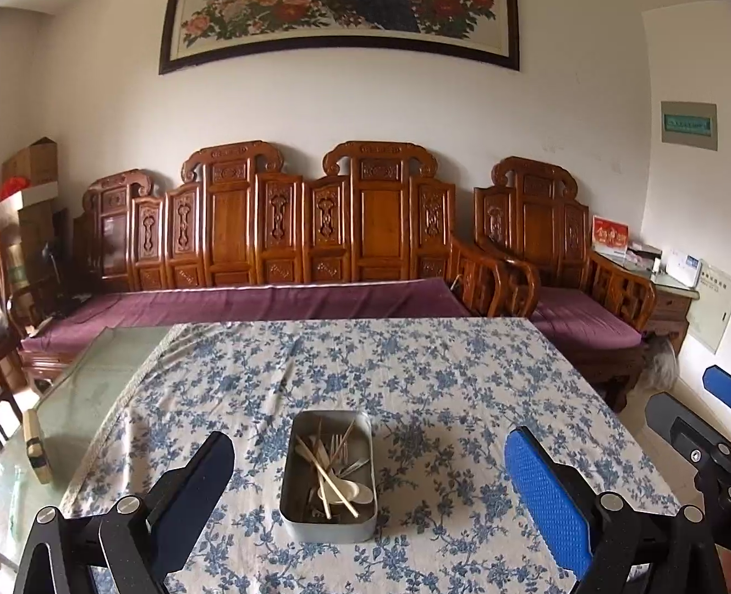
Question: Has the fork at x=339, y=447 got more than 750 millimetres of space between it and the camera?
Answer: no

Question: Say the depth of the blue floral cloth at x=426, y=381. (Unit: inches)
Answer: about 26.5 inches

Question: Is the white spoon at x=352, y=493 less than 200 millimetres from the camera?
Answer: no

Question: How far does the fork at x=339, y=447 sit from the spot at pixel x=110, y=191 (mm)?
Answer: about 1814 millimetres

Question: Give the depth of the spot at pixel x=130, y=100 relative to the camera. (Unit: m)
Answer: about 1.258 metres

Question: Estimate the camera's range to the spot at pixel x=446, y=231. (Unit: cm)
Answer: about 153.3 centimetres

